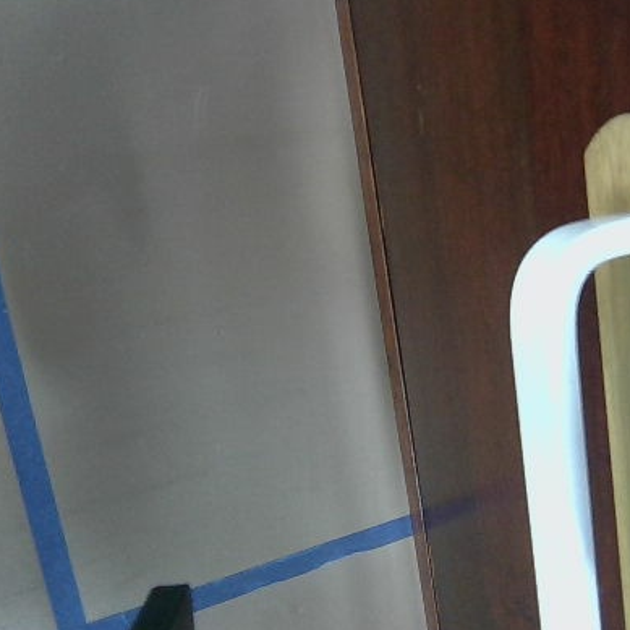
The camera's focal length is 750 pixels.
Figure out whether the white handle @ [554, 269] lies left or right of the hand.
Pretty sure it's right.

